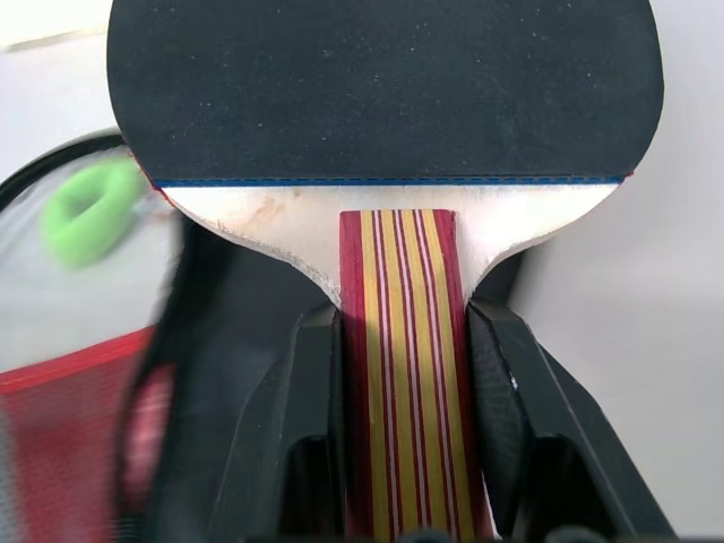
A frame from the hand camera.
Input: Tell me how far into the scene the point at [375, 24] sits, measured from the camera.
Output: 11.3cm
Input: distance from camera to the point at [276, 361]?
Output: 7.9cm
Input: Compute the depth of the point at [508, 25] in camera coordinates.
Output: 11.4cm
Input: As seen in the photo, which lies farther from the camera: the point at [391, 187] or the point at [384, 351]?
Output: the point at [391, 187]
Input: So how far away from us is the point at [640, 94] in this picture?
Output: 11.0cm
